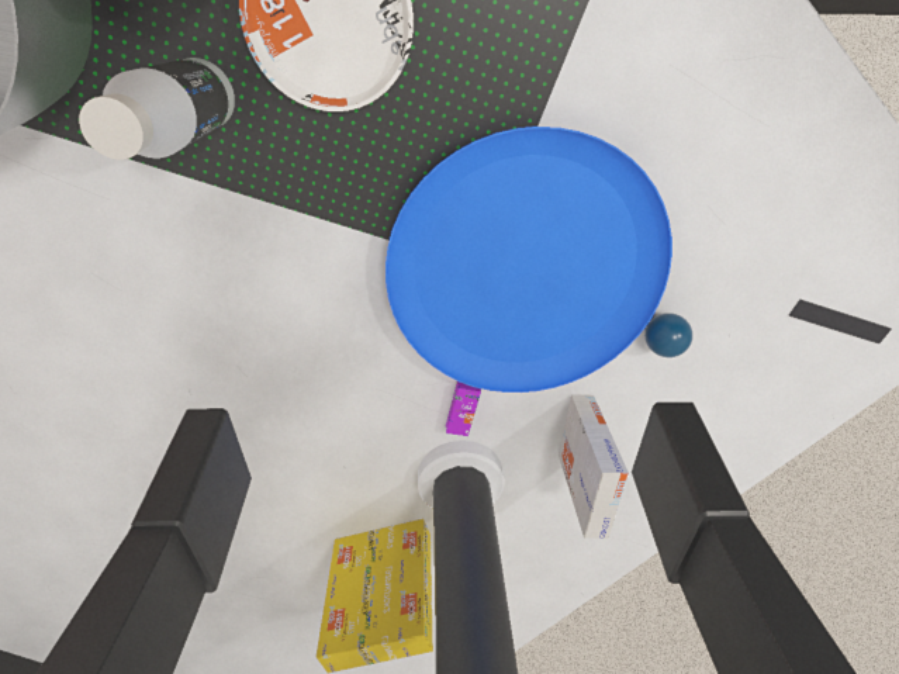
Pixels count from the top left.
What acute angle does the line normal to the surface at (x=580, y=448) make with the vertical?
Approx. 90 degrees.

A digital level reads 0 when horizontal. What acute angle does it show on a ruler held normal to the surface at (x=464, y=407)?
Approx. 90 degrees.

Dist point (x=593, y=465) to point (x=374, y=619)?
Approx. 260 mm.

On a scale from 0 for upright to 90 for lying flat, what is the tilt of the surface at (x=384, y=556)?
Approx. 0 degrees.

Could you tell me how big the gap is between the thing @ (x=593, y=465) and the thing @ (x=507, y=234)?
Approx. 29 mm.

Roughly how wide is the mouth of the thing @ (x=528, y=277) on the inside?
Approx. 232 mm.

